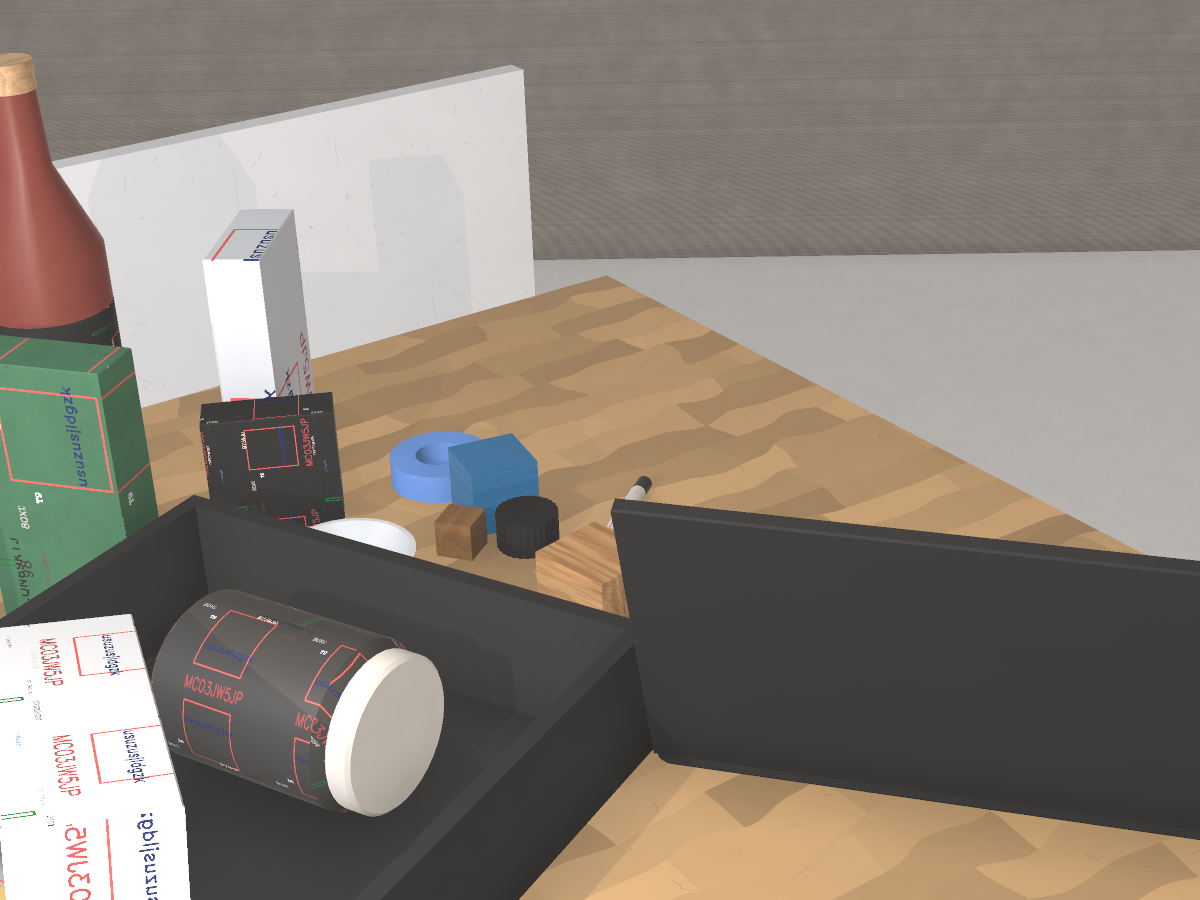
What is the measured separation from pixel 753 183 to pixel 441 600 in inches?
122.53

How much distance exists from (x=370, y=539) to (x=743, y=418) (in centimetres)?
29.8

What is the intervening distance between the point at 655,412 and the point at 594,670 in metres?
0.440

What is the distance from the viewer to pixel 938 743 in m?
0.865

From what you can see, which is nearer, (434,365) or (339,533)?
(339,533)

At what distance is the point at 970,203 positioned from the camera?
398.4cm

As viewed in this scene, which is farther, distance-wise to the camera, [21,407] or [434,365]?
[434,365]

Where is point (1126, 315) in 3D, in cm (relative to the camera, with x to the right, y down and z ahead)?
(106.5, -27.2, 370.9)

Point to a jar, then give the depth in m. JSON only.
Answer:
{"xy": [298, 702], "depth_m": 0.862}

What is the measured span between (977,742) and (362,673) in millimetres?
290

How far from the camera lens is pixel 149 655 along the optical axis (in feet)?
3.388

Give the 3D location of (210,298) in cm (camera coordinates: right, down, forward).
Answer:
(-24.0, -9.3, 113.0)

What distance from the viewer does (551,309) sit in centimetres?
147.0

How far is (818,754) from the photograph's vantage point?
2.941ft

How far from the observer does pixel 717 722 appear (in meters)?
0.898

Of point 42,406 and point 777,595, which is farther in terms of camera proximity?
point 42,406

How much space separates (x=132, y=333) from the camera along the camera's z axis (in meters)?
1.457

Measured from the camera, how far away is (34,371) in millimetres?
990
